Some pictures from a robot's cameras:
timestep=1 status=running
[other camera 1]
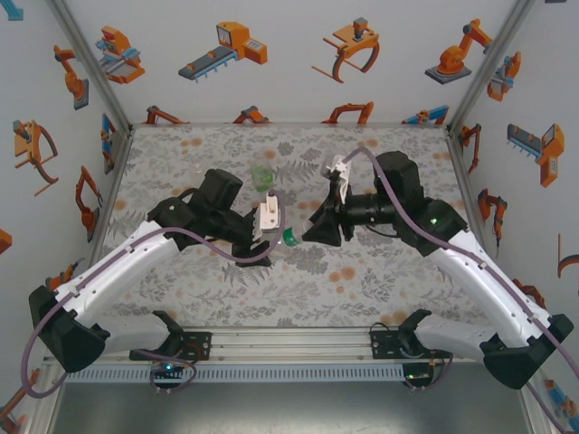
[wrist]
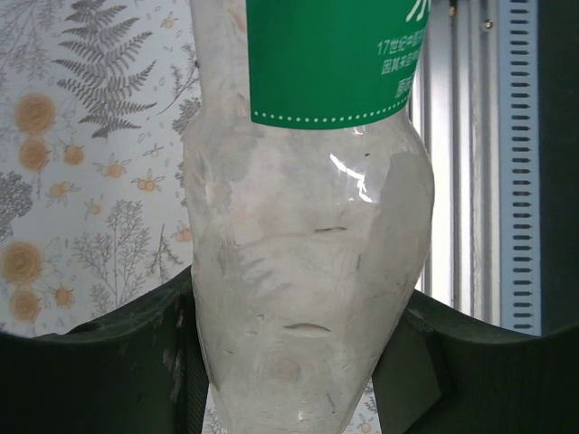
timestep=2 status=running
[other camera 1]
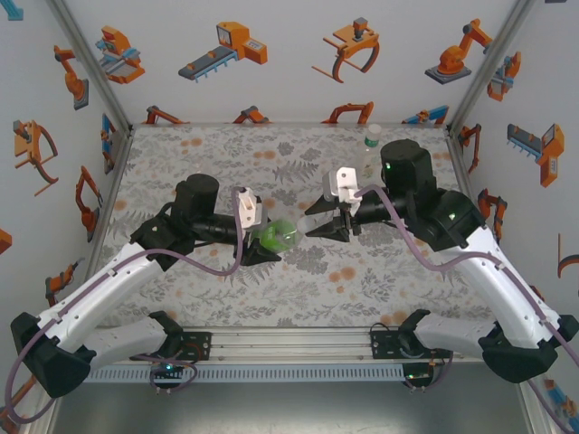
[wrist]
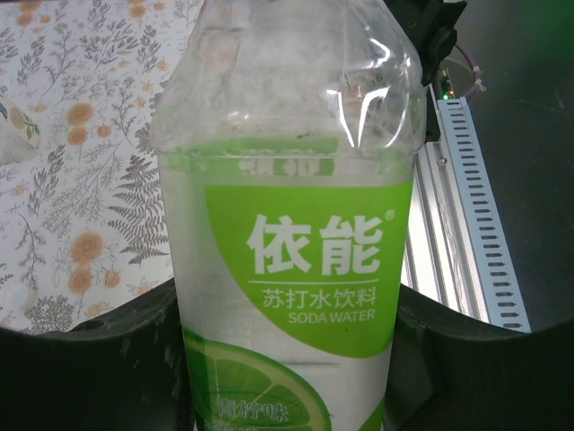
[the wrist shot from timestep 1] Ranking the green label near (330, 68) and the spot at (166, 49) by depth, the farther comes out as the spot at (166, 49).
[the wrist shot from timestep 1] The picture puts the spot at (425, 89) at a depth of 355 mm.
